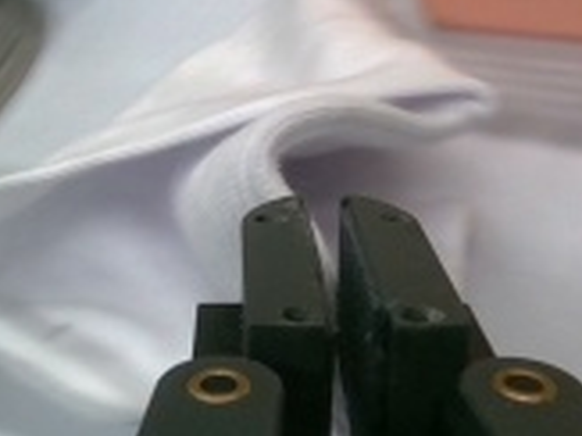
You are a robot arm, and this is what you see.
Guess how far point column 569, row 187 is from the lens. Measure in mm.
It's roughly 158 mm from the lens.
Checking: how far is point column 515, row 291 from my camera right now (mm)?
I'd say 146 mm.
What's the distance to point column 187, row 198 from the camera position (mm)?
Looks like 137 mm.
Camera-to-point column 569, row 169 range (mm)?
I'd estimate 161 mm.
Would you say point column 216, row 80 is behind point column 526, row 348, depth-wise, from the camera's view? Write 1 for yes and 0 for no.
1
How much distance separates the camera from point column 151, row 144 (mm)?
It's roughly 138 mm from the lens.
